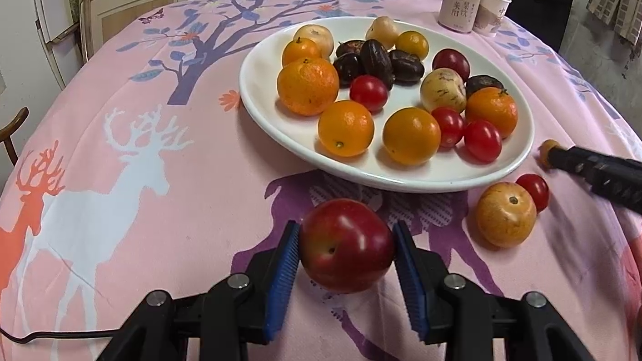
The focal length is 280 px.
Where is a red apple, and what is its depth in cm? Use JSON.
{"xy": [346, 245], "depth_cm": 10.0}
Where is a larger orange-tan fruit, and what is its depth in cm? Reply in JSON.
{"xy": [505, 221], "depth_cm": 14.1}
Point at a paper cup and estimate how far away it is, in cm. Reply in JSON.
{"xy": [490, 11], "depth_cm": 40.6}
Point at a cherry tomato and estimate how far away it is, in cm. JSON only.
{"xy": [533, 190], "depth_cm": 16.4}
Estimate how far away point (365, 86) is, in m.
0.21
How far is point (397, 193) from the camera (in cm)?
18.3
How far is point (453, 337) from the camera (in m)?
0.06
